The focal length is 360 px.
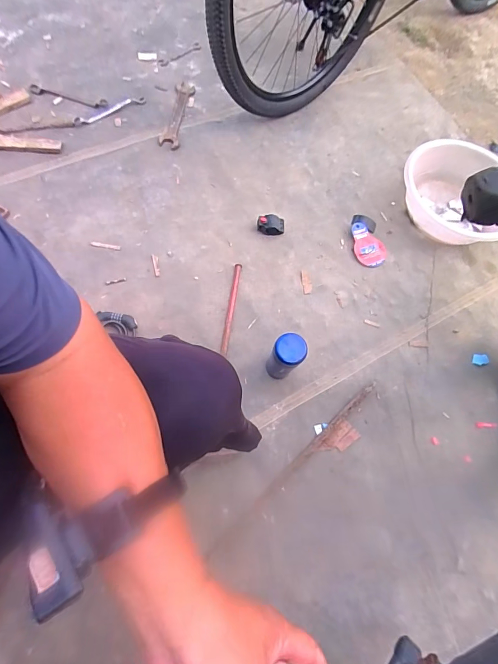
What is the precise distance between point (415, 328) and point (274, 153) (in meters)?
0.633

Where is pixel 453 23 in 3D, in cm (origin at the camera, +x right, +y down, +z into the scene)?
(76.7, -115.8, 135.9)

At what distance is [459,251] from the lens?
1.011m

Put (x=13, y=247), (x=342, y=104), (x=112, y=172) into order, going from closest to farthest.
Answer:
(x=13, y=247) < (x=112, y=172) < (x=342, y=104)

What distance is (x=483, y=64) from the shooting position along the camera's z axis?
1247 millimetres

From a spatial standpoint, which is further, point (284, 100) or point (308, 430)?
point (284, 100)

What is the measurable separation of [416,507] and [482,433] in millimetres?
240

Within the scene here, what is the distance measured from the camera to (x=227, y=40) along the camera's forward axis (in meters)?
0.790

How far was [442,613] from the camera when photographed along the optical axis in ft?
2.301

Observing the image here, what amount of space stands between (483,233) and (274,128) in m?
0.656

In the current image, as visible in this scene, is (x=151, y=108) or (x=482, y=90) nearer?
(x=151, y=108)

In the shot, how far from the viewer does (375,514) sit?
2.499 feet

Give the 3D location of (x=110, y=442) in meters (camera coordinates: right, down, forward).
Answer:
(-0.102, 0.081, 0.265)

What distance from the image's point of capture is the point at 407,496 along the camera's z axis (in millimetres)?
776

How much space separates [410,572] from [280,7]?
4.198 ft

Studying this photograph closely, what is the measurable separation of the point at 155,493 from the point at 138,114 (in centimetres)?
109.4

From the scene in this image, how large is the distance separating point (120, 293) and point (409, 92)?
1.135m

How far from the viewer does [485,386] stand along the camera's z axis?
0.886m

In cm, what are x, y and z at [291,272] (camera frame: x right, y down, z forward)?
(10.9, -15.2, 93.0)

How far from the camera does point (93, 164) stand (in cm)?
96.5

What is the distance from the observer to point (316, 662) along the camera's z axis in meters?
0.283

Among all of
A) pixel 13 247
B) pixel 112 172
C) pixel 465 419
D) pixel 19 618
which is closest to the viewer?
pixel 13 247
